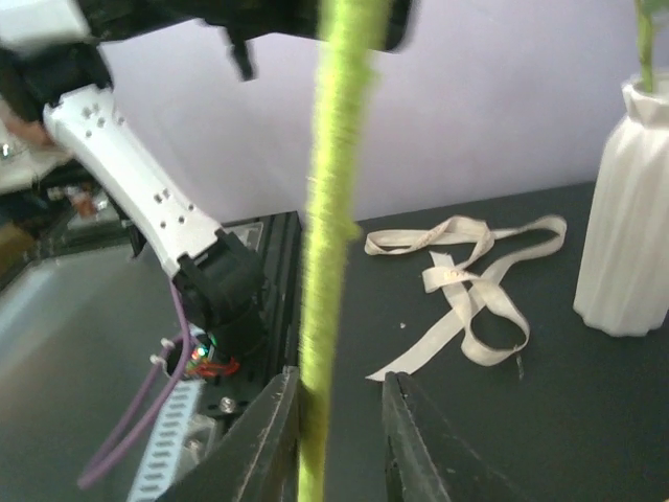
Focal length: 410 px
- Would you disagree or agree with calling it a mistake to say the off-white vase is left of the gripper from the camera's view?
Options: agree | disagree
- agree
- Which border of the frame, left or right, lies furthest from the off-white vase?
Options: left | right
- left
